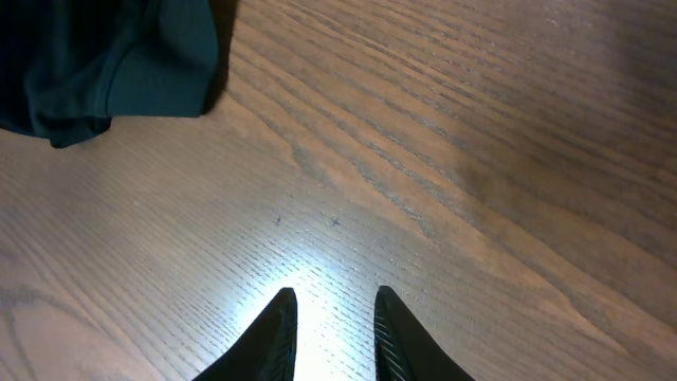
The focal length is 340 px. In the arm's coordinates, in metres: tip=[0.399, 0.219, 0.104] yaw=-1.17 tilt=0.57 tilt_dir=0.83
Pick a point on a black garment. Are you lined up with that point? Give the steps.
Black garment: pixel (104, 58)
Where the gripper would land: (385, 264)
Offset right in the picture ≈ -0.206 m
Offset up in the picture ≈ 0.144 m
Picture right, in the arm's axes = (cos(yaw), sin(yaw)) = (cos(-1.17), sin(-1.17)) = (0.390, -0.921)
Picture up, in the arm's axes = (-sin(yaw), cos(yaw)) = (0.921, 0.390)
Move = offset right · picture right + offset up · picture up = -0.206 · (0.390, -0.921) + 0.144 · (0.921, 0.390) = (0.052, 0.246) m
New position = tip + move = (0.399, 0.219) + (0.052, 0.246) = (0.451, 0.465) m
Distance to move = √(0.052² + 0.246²) = 0.251 m
Lined up (within 0.02 m)? 0.251 ≥ 0.02, so no
